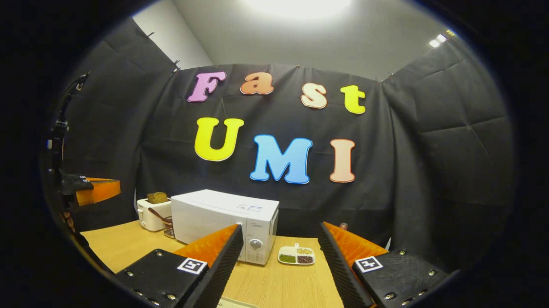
Input: Would you say point x=179, y=218 or point x=180, y=90 is farther from the camera?
Output: point x=180, y=90
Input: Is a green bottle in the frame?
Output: No
